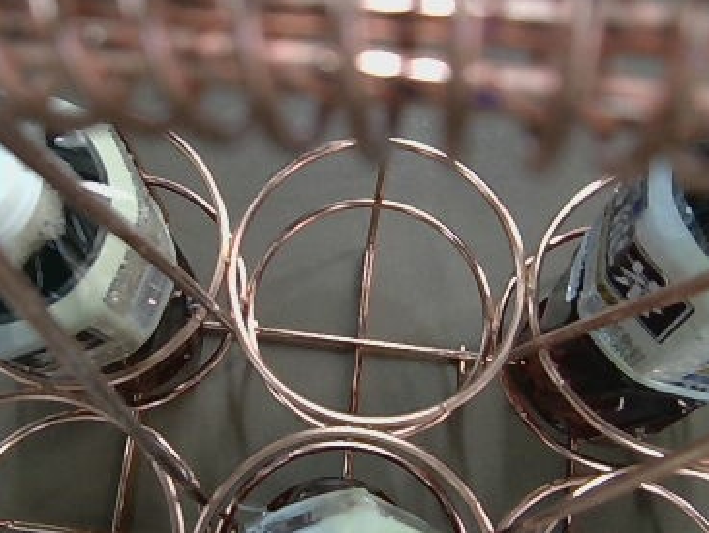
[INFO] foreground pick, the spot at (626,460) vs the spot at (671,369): the spot at (671,369)
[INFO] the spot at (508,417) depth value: 36.1 cm
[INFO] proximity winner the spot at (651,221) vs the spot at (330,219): the spot at (651,221)
